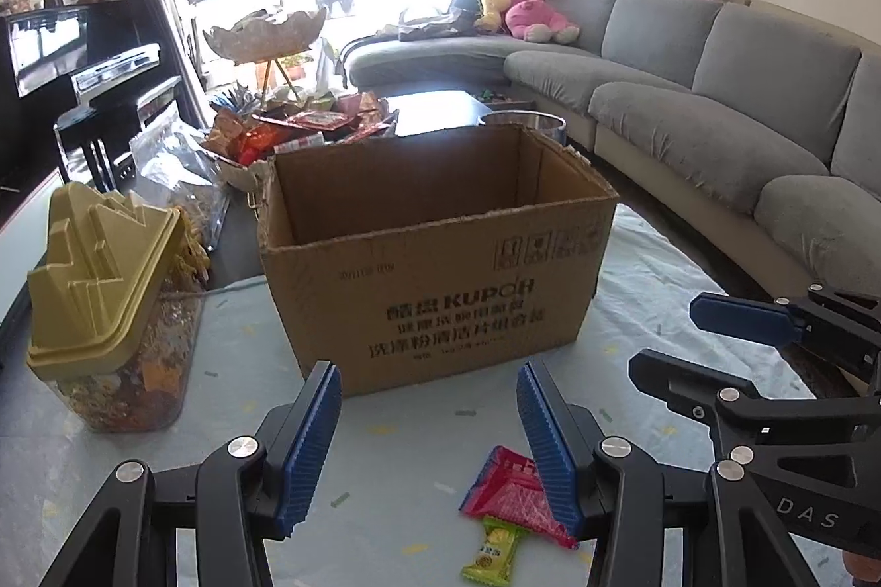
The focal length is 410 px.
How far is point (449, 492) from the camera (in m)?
0.243
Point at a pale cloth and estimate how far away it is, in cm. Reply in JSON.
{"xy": [666, 293], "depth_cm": 38.6}
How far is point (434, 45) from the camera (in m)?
1.729
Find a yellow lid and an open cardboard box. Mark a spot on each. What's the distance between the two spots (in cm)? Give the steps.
Yellow lid: at (96, 280), depth: about 23.1 cm
Open cardboard box: at (434, 273), depth: about 24.7 cm
Difference across the image: about 25.3 cm
Depth difference = 24.7 - 23.1 = 1.6 cm
Straight-line distance = sqrt(difference across the image^2 + depth difference^2) = sqrt(25.3^2 + 1.6^2) = 25.4 cm
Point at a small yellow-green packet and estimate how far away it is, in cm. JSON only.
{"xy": [490, 554], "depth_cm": 19.5}
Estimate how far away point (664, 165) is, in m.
0.994
